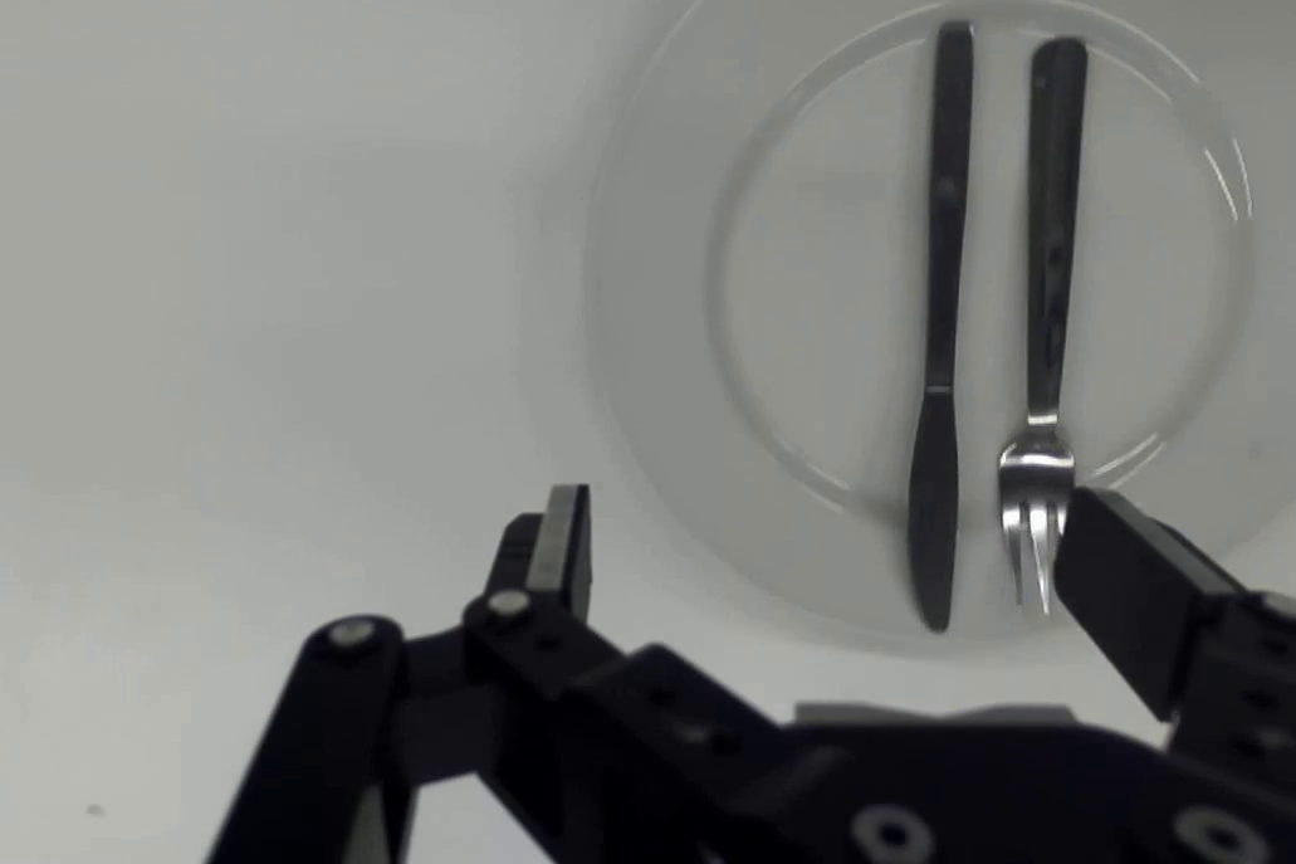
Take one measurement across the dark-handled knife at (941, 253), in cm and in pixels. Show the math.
True size ≈ 21.4 cm
Opposite edges: (928, 627), (950, 22)
Size in pixels = √((950 − 928)² + (627 − 22)²) = 605 px
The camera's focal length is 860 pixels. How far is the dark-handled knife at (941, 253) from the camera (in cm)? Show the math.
Depth = focal length × true size / size in pixels = 860 × 21.4 / 605 = 30.4 cm
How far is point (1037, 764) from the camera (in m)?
0.079
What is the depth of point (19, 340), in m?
0.337
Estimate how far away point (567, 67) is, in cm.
29.2
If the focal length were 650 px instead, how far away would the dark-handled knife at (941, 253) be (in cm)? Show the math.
Depth = focal length × true size / size in pixels = 650 × 21.4 / 605 = 23.0 cm
